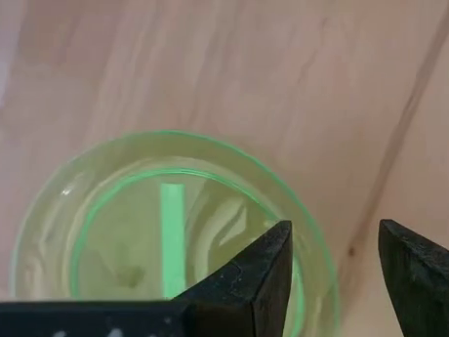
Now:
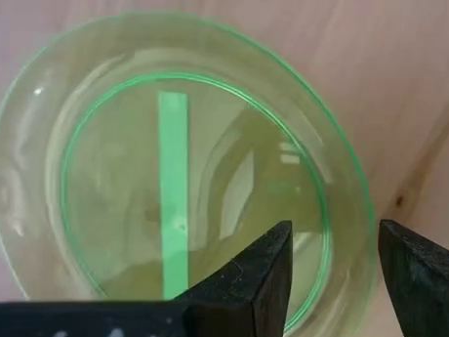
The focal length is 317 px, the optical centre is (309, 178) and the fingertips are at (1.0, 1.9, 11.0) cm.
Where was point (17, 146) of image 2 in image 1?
[42, 236]
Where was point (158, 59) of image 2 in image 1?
[160, 160]
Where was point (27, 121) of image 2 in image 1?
[54, 216]
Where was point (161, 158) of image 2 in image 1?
[162, 234]
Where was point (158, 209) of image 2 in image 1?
[160, 274]
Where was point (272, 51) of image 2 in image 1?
[248, 151]
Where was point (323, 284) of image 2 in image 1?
[300, 323]
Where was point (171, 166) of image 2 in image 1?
[171, 239]
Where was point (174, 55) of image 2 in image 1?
[173, 157]
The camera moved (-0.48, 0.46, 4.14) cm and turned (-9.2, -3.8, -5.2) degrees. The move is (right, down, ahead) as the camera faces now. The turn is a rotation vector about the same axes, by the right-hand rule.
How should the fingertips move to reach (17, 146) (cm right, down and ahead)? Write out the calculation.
Same point in image 1: (42, 236)
Lens distortion: small
Corrected for the turn = (42, 236) rotated by (9.2, 3.8, 5.2) degrees = (77, 161)
Disparity in x = 77 - 17 = 60 px
Pixels from centre = 77 - 309 = -232 px
Depth = (focal length * move right - pixels from centre * move ahead) / disparity = (317 * (-0.48) - (-232) * 4.14) / 60 = (-152.16 - (-960.48)) / 60 = 808.32 / 60 = 13.5 cm
Right of the camera ≈ -12.6 cm
Down from the camera ≈ -1.4 cm
Offset = (right, down, depth) - fingertips = (-12.6, -1.4, 13.5) - (1.0, 1.9, 11.0) = (-13.6, -3.3, 2.5) cm
If I closed now, would that point be between the fingertips? no
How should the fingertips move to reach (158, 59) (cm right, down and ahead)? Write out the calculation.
Same point in image 1: (160, 160)
Lens distortion: small
Corrected for the turn = (160, 160) rotated by (9.2, 3.8, 5.2) degrees = (186, 97)
Disparity in y = 97 - 59 = 38 px
Pixels from centre = 97 - 178 = -81 px
Depth = (focal length * move down - pixels from centre * move ahead) / disparity = (317 * 0.46 - (-81) * 4.14) / 38 = (145.82 - (-335.34)) / 38 = 481.16 / 38 = 12.7 cm
Right of the camera = (x - centre x) * depth / focal length = (158 - 309) * 12.7 / 317 = -6.0 cm
Down from the camera = (y - centre y) * depth / focal length = (59 - 178) * 12.7 / 317 = -4.8 cm
Offset = (right, down, depth) - fingertips = (-6.0, -4.8, 12.7) - (1.0, 1.9, 11.0) = (-7.0, -6.7, 1.7) cm
If I closed now, would that point be between the fingertips? no
